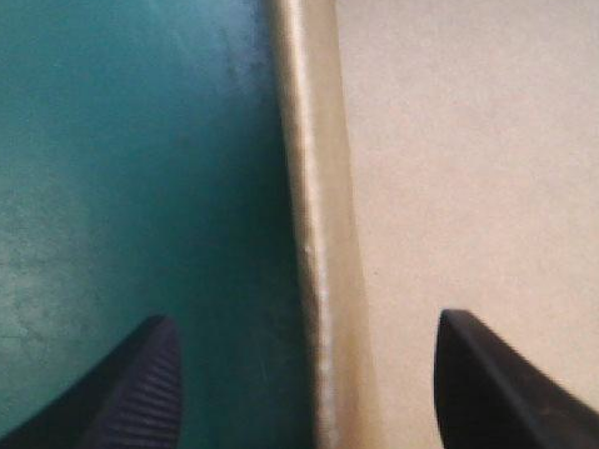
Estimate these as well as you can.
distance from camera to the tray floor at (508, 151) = 8.2in
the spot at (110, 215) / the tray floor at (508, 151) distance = 5.3in
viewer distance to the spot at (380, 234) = 8.3in
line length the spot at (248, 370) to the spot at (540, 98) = 5.4in
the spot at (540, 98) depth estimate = 8.1in
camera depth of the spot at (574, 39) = 8.0in
